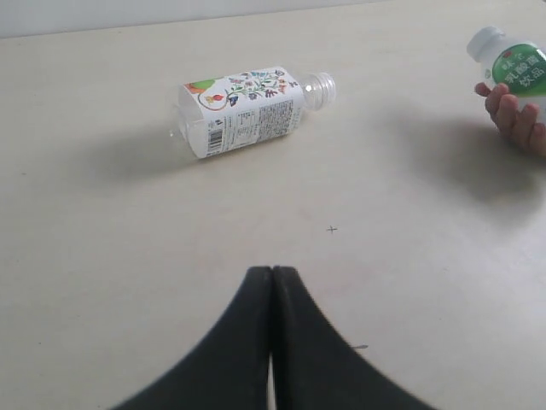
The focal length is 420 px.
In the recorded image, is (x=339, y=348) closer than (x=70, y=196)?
Yes

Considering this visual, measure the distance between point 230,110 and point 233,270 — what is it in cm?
14.4

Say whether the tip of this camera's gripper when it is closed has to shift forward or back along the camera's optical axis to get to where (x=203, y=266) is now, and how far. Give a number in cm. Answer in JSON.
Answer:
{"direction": "forward", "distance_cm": 22.3}

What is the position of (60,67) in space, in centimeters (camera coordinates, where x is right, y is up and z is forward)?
(-24.4, 13.7, 49.0)

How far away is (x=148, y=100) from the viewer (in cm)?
47.2

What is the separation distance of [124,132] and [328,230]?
229 mm

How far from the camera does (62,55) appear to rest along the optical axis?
19.86 inches

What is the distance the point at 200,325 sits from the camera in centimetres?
31.0

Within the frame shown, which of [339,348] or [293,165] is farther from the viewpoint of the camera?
[293,165]

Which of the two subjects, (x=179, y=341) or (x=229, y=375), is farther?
(x=179, y=341)

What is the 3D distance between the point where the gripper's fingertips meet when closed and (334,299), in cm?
23.3

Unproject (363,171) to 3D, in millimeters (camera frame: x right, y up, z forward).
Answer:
(98, 16, 444)

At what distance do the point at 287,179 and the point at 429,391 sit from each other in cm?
21.6

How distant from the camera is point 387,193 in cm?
42.7

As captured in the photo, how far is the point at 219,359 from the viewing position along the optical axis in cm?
7.2

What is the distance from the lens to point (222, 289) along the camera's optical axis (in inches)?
13.01

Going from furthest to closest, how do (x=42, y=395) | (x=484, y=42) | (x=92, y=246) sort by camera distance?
(x=484, y=42) > (x=92, y=246) > (x=42, y=395)

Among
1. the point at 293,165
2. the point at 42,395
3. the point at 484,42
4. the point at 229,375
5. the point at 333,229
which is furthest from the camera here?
the point at 484,42

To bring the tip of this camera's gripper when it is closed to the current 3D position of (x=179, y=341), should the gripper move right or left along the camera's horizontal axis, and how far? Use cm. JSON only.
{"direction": "left", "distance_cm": 6.7}

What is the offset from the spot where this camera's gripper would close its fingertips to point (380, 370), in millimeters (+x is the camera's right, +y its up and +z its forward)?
(78, -102, 188)

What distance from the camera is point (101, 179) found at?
388 mm

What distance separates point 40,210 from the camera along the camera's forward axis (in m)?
0.36

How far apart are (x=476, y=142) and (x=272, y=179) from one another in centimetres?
26.2

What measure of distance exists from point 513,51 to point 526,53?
14mm

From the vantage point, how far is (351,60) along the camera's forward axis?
23.29 inches

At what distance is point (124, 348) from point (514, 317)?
310mm

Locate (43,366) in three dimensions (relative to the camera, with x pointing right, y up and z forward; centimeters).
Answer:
(-14.9, -11.8, 27.8)
